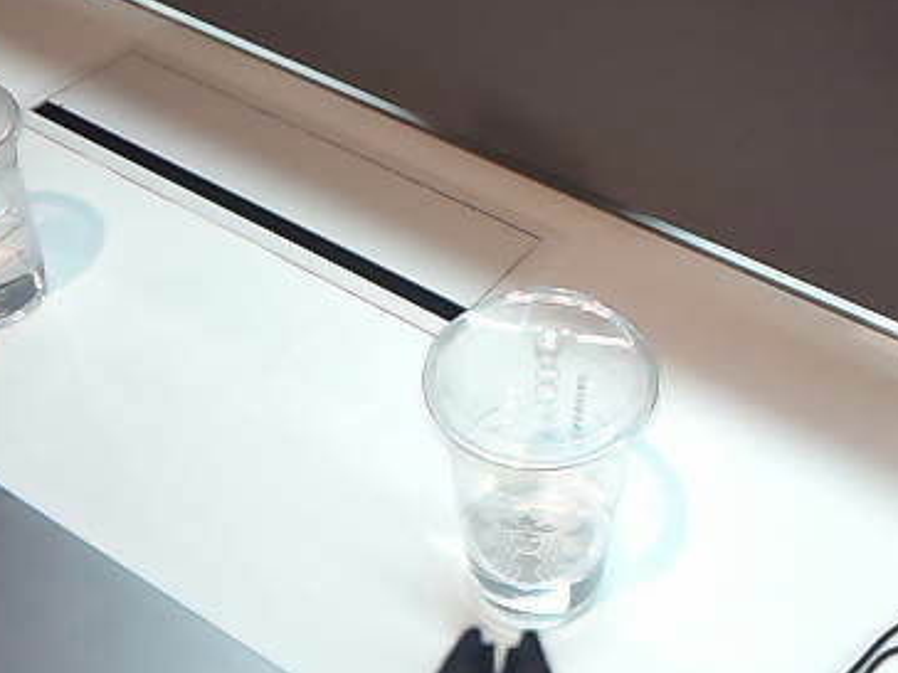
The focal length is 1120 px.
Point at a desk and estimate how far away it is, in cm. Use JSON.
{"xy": [255, 398], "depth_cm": 62.6}
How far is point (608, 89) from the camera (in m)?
0.68
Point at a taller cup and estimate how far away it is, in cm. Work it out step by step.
Position in the image: (541, 454)
Opposite edges: (454, 483), (640, 435)
Span in the image = √((640 - 454)² + (483 - 435)²) = 192 px
Physical span ≈ 7.9 cm
Depth = focal length · physical span / span in the image = 1120 · 7.9 / 192 = 46.1 cm
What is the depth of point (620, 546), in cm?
56.7
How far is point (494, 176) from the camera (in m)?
0.79
